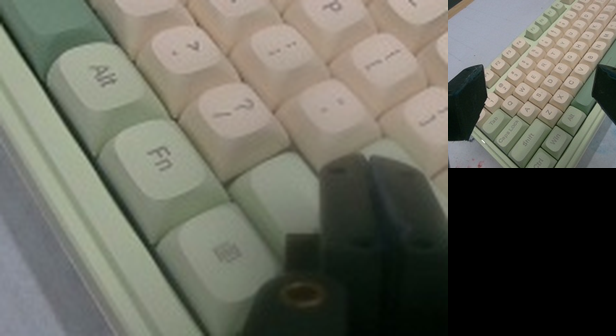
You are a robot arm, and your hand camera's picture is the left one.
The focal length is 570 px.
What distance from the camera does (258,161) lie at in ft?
0.382

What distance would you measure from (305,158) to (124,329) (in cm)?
4.9

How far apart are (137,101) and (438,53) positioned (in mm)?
69

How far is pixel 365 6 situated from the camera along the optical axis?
0.463ft

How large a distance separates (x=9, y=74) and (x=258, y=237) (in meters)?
0.067

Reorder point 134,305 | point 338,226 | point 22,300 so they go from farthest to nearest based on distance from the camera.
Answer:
point 22,300
point 134,305
point 338,226

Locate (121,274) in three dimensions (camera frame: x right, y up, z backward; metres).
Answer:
(-0.018, -0.020, -0.109)

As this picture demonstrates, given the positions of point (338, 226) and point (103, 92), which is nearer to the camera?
point (338, 226)

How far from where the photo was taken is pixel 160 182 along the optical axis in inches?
4.38

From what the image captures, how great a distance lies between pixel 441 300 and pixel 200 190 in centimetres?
5.3

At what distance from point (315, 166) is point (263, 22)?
0.127 feet

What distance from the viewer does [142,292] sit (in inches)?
4.22

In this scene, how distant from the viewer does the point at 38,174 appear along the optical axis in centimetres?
12.2

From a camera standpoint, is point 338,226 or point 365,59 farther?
point 365,59

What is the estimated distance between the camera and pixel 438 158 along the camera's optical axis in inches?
4.60

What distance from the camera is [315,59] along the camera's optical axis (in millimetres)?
129

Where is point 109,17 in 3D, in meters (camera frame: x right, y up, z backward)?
(-0.025, 0.034, -0.137)

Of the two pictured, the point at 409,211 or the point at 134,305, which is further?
the point at 134,305

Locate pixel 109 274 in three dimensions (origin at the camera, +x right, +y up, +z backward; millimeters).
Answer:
(-21, -20, -110)

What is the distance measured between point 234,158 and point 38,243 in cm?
5.0

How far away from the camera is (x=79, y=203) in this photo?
11.7 centimetres

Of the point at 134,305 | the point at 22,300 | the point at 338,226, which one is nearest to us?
the point at 338,226

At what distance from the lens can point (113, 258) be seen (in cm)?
11.1
